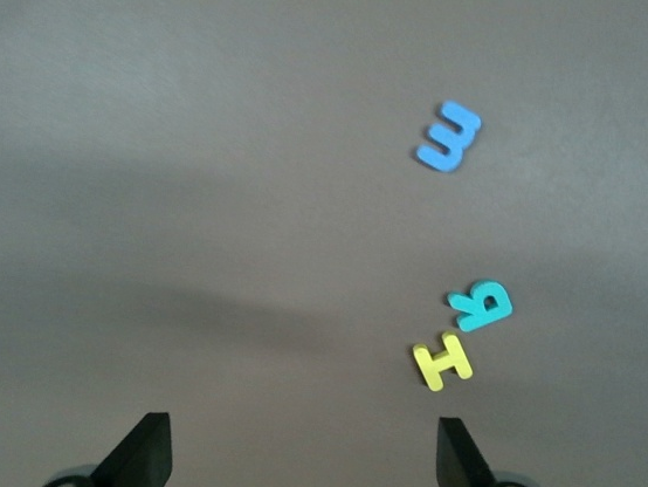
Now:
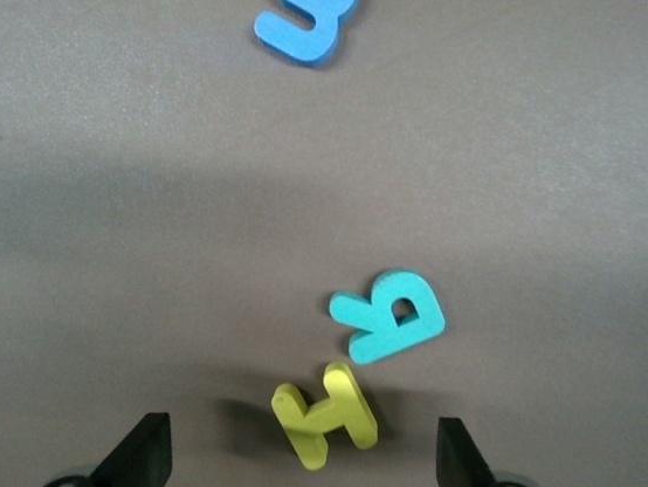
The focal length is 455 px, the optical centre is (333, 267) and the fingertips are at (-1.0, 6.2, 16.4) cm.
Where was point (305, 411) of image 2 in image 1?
[432, 358]
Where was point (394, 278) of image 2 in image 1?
[485, 284]
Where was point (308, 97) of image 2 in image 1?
[440, 187]
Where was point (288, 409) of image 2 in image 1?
[423, 356]
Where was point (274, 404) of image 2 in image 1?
[415, 353]
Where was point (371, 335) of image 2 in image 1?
[471, 316]
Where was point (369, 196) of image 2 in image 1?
[472, 240]
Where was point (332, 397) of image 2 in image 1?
[448, 350]
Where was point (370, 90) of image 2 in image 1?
[476, 183]
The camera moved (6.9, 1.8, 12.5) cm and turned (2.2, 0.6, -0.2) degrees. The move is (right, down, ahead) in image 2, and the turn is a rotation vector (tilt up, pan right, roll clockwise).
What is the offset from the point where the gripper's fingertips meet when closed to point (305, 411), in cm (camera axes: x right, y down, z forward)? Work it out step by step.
In image 1: (432, 358)
Lens distortion: small
With the camera's turn undone = (432, 358) rotated by (-2.2, -0.6, 0.2) degrees = (427, 376)
Disparity in x = 427 − 305 = 122 px
Pixels from centre = 427 − 333 = 94 px
Depth = (focal length × move right − pixels from centre × move ahead) ÷ disparity = (455 × 6.9 − 94 × 12.5) ÷ 122 = (3139.5 − 1175) ÷ 122 = 1964.5 ÷ 122 = 16.1 cm
Right of the camera = (x − centre x) × depth ÷ focal length = (305 − 333) × 16.1 ÷ 455 = -1.0 cm
Down from the camera = (y − centre y) × depth ÷ focal length = (411 − 267) × 16.1 ÷ 455 = 5.1 cm
Offset = (right, down, depth) − fingertips = (-1.0, 5.1, 16.1) − (-1.0, 6.2, 16.4) = (0.0, -1.1, -0.3) cm
Between the fingers? maybe
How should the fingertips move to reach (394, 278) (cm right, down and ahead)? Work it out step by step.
In image 1: (485, 284)
Lens distortion: small
With the camera's turn undone = (485, 284) rotated by (-2.2, -0.6, 0.2) degrees = (480, 302)
Disparity in x = 480 − 394 = 86 px
Pixels from centre = 480 − 333 = 147 px
Depth = (focal length × move right − pixels from centre × move ahead) ÷ disparity = (455 × 6.9 − 147 × 12.5) ÷ 86 = (3139.5 − 1837.5) ÷ 86 = 1302 ÷ 86 = 15.1 cm
Right of the camera = (x − centre x) × depth ÷ focal length = (394 − 333) × 15.1 ÷ 455 = 2.0 cm
Down from the camera = (y − centre y) × depth ÷ focal length = (278 − 267) × 15.1 ÷ 455 = 0.4 cm
Offset = (right, down, depth) − fingertips = (2.0, 0.4, 15.1) − (-1.0, 6.2, 16.4) = (3.0, -5.8, -1.3) cm
Between the fingers? no
